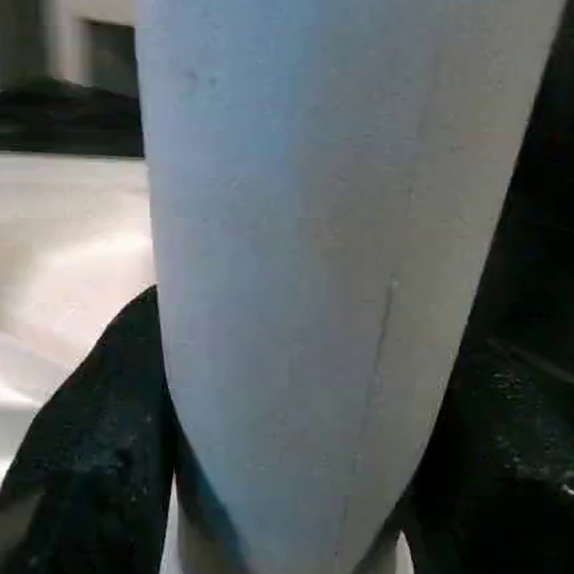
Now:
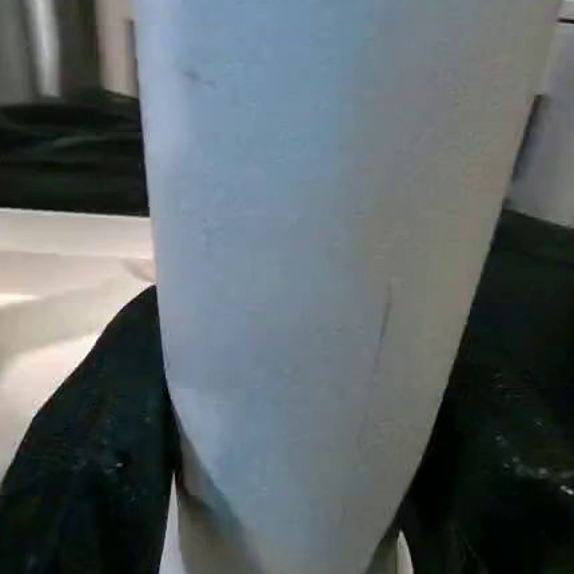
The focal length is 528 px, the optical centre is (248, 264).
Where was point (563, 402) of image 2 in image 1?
hidden
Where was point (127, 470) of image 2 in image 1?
on the gripper
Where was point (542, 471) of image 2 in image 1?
on the gripper
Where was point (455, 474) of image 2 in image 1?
on the gripper
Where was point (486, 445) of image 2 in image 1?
on the gripper
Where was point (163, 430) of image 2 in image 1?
on the gripper
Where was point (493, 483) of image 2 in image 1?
on the gripper
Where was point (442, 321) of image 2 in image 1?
on the gripper
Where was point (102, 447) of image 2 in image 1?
on the gripper
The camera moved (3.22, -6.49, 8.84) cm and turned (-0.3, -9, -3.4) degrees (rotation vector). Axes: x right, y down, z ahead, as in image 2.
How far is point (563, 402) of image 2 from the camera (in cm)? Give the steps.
Same point in image 1: hidden, so can't triangulate
Depth by eye ≈ 30.7 cm
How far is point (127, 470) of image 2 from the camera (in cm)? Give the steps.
Same point in image 1: it moves with the camera, so can't triangulate
Depth by eye ≈ 6.2 cm
